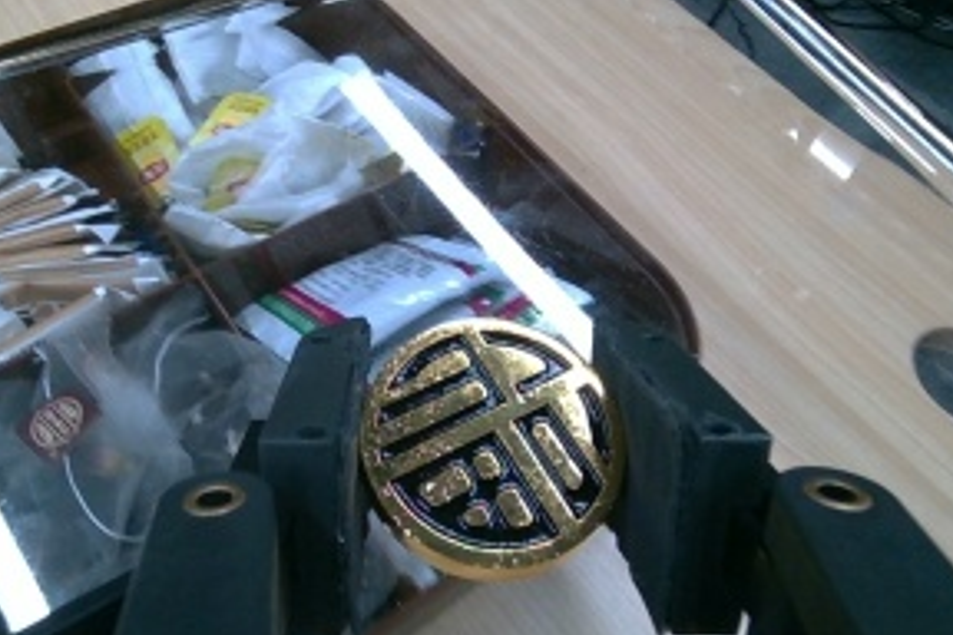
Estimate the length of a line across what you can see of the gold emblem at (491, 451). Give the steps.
True span: about 3.3 cm
Endpoints: (491, 322), (491, 577)
Span in the image = 577 - 322 = 255 px
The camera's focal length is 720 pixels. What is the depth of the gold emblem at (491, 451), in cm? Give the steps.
Distance = focal length * true span / span in the image = 720 * 3.3 / 255 = 9.3 cm
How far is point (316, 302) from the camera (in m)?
0.248
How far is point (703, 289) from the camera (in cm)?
31.8
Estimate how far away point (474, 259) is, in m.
0.260
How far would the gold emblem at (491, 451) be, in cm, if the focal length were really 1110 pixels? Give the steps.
Distance = focal length * true span / span in the image = 1110 * 3.3 / 255 = 14.4 cm
